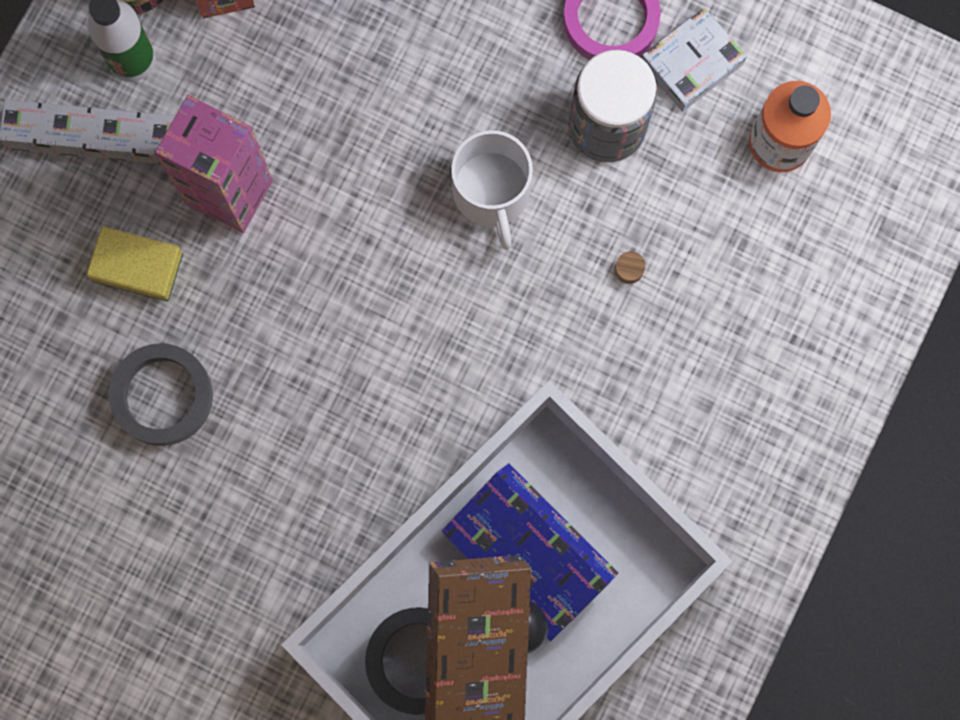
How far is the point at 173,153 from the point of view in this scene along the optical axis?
1.78 m

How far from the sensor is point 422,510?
6.068 ft

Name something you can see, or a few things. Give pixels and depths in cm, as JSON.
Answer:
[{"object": "mug", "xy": [492, 180], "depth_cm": 198.1}, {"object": "jar", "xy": [612, 106], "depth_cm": 185.8}]

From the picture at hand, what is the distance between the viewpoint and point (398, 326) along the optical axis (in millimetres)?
1958

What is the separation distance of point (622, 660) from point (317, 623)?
1.007 feet

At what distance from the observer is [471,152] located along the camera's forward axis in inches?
77.18

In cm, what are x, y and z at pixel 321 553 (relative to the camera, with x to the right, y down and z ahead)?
(-16.6, 20.3, 191.6)

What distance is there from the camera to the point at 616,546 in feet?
6.29

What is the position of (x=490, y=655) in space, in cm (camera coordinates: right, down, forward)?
(1.0, 28.6, 177.0)

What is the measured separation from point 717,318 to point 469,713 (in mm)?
504

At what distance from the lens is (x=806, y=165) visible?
199.0 cm

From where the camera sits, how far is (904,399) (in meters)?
2.90

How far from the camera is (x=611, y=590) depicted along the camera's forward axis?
75.13 inches

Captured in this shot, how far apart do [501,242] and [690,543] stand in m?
0.37

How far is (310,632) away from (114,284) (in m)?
0.43
